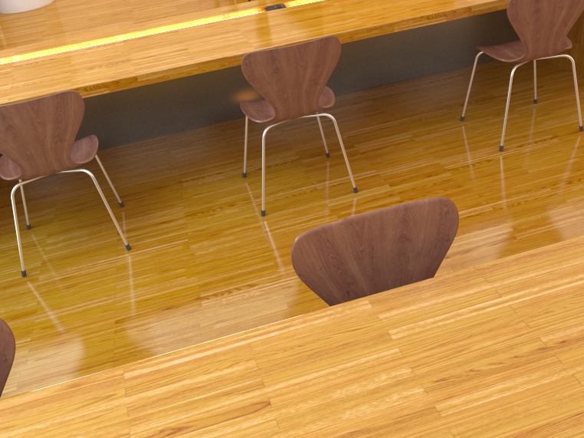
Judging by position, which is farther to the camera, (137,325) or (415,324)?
(137,325)

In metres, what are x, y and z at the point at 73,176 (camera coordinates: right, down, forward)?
(-1.07, -0.21, 3.32)

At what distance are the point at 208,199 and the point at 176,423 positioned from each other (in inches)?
74.0

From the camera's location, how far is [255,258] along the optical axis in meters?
2.57

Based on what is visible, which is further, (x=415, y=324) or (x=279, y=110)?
(x=279, y=110)

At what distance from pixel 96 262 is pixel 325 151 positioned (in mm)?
1197

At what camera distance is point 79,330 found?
2341 mm

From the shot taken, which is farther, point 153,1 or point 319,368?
point 153,1

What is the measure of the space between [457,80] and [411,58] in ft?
0.93

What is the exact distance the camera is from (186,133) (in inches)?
142

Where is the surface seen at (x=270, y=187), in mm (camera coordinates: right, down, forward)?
(-97, -140, 3013)

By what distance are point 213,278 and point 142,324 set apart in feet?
1.04

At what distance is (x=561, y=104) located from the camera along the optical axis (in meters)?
3.37

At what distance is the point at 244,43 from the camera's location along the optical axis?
2.85 meters

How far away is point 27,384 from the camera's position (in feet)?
7.05

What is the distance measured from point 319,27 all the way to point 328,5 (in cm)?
32

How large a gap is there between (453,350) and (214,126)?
260 cm

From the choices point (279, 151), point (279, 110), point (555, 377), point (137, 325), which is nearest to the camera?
point (555, 377)

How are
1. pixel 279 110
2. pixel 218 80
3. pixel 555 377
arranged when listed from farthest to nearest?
pixel 218 80, pixel 279 110, pixel 555 377

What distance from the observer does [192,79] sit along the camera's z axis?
349 cm

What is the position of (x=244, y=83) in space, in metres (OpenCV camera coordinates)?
(-0.26, -0.72, 3.59)

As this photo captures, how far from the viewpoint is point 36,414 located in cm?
122

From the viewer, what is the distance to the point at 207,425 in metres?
1.16
